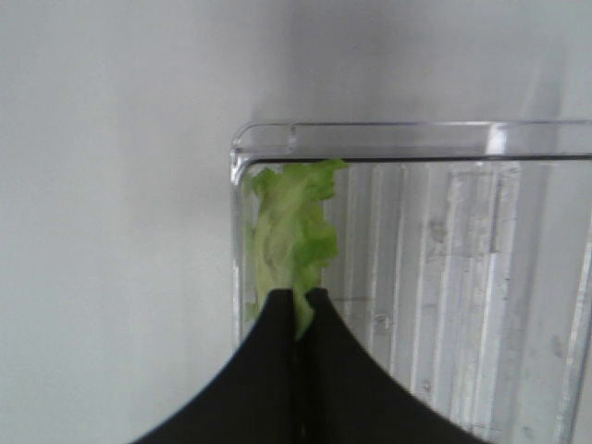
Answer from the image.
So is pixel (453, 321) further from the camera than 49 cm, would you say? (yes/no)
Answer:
no
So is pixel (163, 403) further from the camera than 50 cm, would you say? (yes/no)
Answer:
no
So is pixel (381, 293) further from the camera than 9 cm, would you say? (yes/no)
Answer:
yes
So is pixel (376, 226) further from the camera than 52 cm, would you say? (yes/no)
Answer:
no
